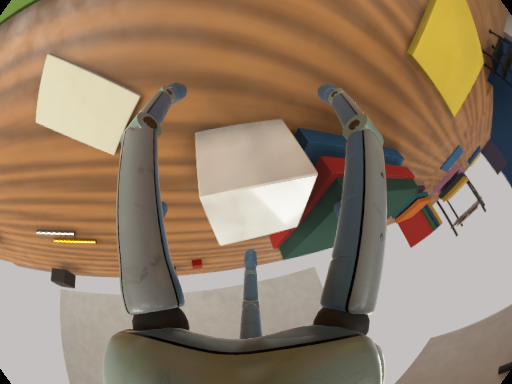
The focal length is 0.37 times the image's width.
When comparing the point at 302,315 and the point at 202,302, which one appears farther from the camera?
the point at 302,315

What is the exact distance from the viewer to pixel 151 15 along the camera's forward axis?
92 millimetres

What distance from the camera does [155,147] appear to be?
0.202ft

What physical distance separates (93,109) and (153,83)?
0.245 feet

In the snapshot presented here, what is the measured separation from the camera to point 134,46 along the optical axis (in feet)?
0.36

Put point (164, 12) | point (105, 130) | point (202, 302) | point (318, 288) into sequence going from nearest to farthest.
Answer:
point (164, 12) < point (105, 130) < point (202, 302) < point (318, 288)

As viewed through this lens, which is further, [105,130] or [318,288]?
[318,288]

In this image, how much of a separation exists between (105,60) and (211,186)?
169mm

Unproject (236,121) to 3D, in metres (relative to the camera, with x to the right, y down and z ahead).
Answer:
(-0.023, -0.085, 0.214)

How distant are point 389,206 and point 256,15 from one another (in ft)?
1.18

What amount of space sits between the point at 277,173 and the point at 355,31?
0.20m

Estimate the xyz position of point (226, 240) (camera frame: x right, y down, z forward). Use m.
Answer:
(-0.037, 0.061, 0.228)

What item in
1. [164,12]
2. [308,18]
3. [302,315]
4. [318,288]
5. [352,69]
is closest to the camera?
[164,12]

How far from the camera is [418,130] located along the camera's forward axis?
1.035ft

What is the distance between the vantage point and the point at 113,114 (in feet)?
0.48

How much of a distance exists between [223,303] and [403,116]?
5.87m

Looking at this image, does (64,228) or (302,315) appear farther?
(302,315)

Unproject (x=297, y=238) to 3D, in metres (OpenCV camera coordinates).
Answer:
(0.067, 0.075, 0.291)

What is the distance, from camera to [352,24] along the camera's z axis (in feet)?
0.43

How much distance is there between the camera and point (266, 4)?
4.37 inches

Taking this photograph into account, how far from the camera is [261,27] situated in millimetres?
130

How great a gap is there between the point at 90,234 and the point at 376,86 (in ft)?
2.01

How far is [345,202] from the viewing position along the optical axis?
0.05m
